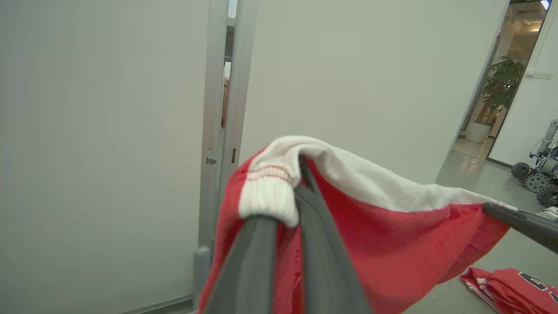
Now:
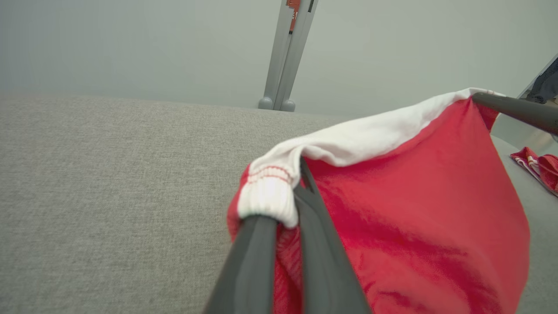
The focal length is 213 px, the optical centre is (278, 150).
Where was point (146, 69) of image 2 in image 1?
[51, 250]
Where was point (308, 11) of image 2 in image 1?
[234, 159]
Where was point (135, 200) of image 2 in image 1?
out of view
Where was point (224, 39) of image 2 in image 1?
[146, 201]
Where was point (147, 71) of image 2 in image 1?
[52, 252]
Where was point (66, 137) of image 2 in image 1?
out of view
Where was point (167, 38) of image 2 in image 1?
[75, 215]
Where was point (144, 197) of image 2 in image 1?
out of view
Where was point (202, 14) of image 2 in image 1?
[116, 185]
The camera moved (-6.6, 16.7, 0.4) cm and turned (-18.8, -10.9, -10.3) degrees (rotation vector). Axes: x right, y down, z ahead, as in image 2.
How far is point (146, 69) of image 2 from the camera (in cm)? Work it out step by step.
In image 1: (51, 250)
Lens distortion: too large to triangulate
Depth by eye ≈ 49.7 cm
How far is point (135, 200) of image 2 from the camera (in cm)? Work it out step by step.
In image 1: out of view, so can't triangulate
Depth by eye ≈ 15.3 cm
